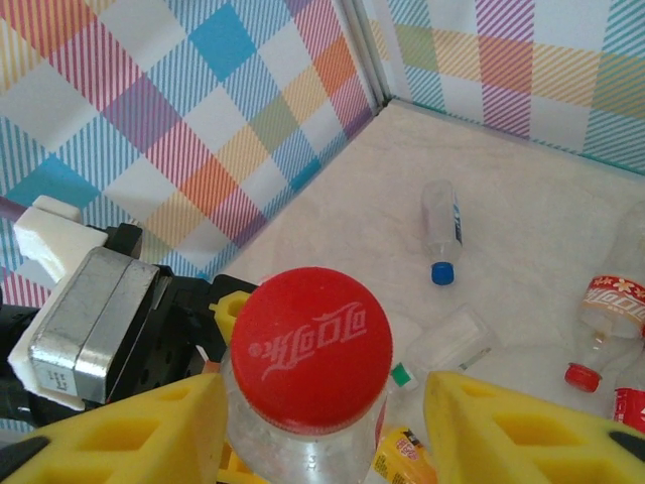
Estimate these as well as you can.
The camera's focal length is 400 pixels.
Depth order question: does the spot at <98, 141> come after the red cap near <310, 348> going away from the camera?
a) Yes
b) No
a

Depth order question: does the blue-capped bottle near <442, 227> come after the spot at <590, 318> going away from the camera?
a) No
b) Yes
b

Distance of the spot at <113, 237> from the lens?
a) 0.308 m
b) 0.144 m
b

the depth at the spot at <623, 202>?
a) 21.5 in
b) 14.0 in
a

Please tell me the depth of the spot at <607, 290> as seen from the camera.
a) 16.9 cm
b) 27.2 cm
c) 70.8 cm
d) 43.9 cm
d

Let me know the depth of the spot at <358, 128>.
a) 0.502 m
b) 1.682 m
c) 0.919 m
c

